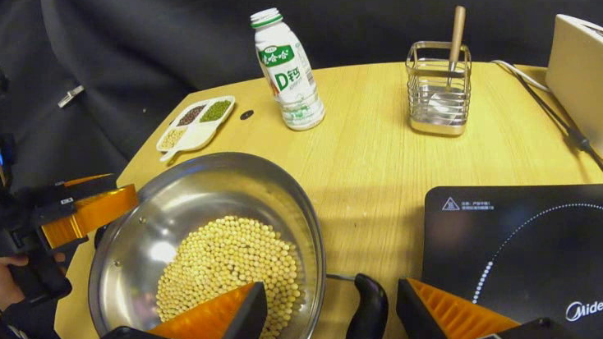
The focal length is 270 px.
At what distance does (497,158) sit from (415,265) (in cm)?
17.8

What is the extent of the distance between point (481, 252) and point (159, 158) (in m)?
0.548

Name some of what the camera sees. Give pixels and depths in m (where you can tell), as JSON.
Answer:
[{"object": "induction cooktop", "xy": [545, 257]}, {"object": "tabletop", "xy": [369, 141], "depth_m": 0.342}, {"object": "pot", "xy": [209, 257], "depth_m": 0.257}, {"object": "bottle", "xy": [287, 71], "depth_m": 0.321}]

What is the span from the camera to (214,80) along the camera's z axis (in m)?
0.706

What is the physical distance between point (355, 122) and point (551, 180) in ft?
0.943

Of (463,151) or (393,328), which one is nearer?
(393,328)

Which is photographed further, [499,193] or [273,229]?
[273,229]

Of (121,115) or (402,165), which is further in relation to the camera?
(121,115)

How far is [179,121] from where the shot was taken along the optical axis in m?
0.533

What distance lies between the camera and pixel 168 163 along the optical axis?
45.8 centimetres

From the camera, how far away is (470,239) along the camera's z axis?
0.158 meters

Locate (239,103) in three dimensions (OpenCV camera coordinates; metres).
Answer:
(-0.136, -0.160, 0.542)

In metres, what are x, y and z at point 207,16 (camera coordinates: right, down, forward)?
(-0.255, -0.445, 0.541)

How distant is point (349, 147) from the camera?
34.5 centimetres

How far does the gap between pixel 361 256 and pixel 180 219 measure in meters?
0.213

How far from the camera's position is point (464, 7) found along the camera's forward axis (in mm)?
407

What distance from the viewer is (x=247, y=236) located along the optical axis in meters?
0.260

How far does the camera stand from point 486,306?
4.73 inches
